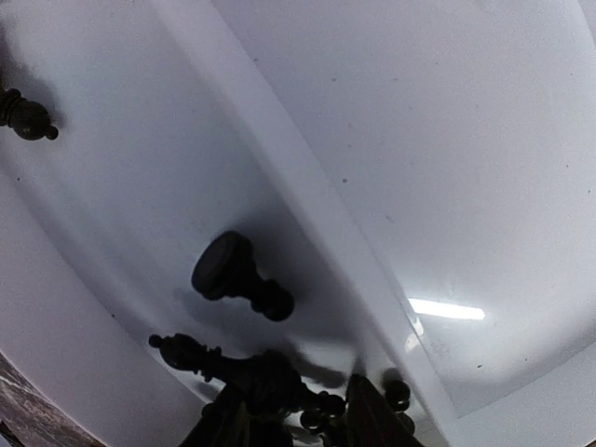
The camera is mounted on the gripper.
The horizontal offset in the image from the tool tip to the tiny black plastic chessman @ <224, 272> is 0.6 inches to the left.
Pointing the TCP at the tiny black plastic chessman @ <224, 272> means moving it in the image up.
